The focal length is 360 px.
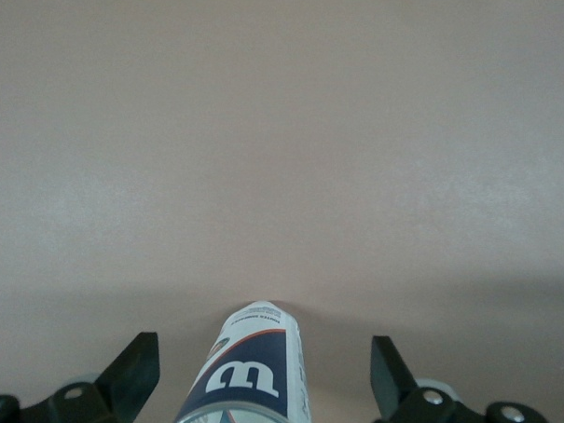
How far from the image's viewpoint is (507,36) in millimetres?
359

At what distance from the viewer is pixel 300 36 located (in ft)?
1.23

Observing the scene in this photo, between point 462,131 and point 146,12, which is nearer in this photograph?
point 462,131

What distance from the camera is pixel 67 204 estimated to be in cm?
37.8

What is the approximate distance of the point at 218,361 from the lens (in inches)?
8.84

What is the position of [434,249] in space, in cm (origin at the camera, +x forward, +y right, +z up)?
(34.7, 14.8, -3.7)

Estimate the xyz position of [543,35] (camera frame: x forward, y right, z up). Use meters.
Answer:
(0.357, 0.260, 0.175)

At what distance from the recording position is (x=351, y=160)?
0.36m

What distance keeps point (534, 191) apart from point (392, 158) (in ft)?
0.46

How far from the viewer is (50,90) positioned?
390 millimetres

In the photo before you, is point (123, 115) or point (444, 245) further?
point (123, 115)

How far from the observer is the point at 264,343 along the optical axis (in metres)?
0.24

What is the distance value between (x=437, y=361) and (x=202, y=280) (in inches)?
9.44

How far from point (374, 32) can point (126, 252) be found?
13.32 inches

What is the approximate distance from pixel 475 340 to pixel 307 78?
0.30m

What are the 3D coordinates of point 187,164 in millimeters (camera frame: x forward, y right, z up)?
(372, -96, 48)

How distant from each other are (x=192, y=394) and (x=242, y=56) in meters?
0.32

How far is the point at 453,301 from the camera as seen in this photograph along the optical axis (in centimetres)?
34.1

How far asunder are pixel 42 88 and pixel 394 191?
386 millimetres

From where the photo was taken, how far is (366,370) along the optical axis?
13.40 inches

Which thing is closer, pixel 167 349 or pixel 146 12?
pixel 167 349
